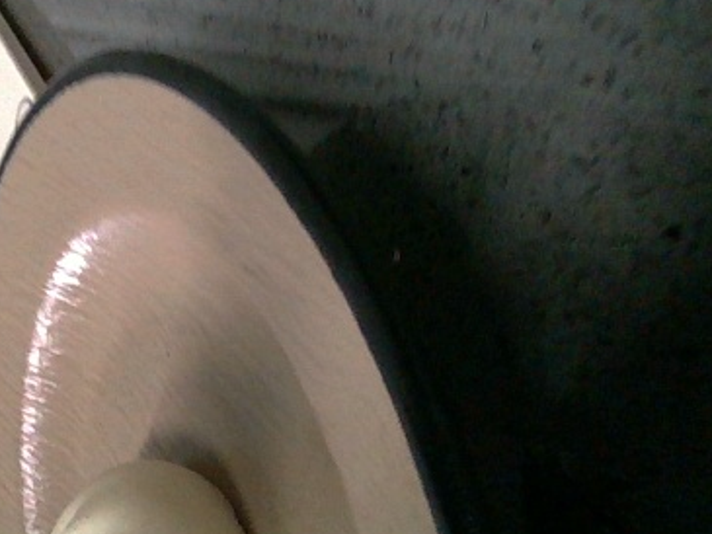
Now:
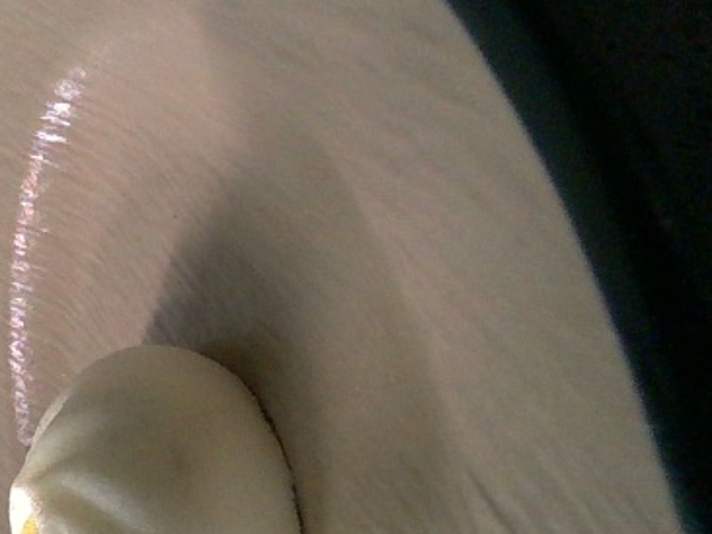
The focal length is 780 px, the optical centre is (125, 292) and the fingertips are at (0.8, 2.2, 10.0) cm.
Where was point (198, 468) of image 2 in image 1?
out of view
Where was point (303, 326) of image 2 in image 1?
[266, 452]
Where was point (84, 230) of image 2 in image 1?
[91, 355]
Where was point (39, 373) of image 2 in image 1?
[48, 473]
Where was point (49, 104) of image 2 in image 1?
[65, 254]
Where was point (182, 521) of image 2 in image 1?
out of view
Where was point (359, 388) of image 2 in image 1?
[307, 505]
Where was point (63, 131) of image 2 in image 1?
[76, 276]
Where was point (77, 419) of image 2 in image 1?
[89, 523]
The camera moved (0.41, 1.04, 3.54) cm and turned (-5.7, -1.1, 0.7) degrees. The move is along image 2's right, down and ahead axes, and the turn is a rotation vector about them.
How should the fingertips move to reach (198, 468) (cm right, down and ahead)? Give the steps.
Same point in image 1: out of view, so can't triangulate
Depth ≈ 11.5 cm
Right of the camera = (x - centre x) × depth / focal length = (198 - 125) × 11.5 / 780 = 1.1 cm
Down from the camera = (y - centre y) × depth / focal length = (468 - 292) × 11.5 / 780 = 2.6 cm
From the fingertips = (right, down, depth) - fingertips = (1.1, 2.6, 11.5) - (0.8, 2.2, 10.0) = (0.3, 0.4, 1.5) cm
Between the fingers? maybe
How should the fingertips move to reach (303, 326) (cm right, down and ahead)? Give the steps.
Same point in image 1: (266, 452)
Lens distortion: small
Corrected for the turn = (266, 452) rotated by (5.7, 1.1, -0.7) degrees = (281, 371)
Parallax in y = 371 - 326 = 45 px
Pixels from centre = 371 - 292 = 79 px
Depth = (focal length × move down - pixels from centre × move ahead) / parallax = (780 × 1.04 - 79 × 3.54) / 45 = (811.2 - 279.66) / 45 = 531.54 / 45 = 11.8 cm
Right of the camera = (x - centre x) × depth / focal length = (303 - 125) × 11.8 / 780 = 2.7 cm
Down from the camera = (y - centre y) × depth / focal length = (326 - 292) × 11.8 / 780 = 0.5 cm
From the fingertips = (right, down, depth) - fingertips = (2.7, 0.5, 11.8) - (0.8, 2.2, 10.0) = (1.9, -1.7, 1.8) cm
Between the fingers? no
